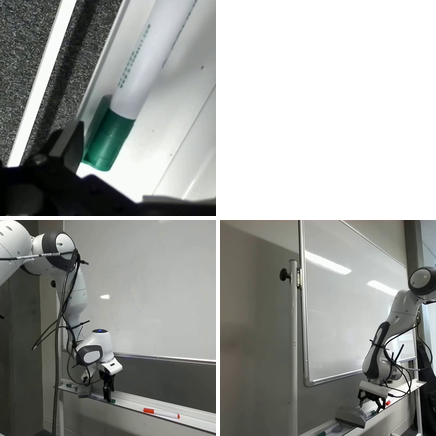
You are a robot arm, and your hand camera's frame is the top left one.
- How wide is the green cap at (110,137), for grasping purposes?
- 0.6 inches
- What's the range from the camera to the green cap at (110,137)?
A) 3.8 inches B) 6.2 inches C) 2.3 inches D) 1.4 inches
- B
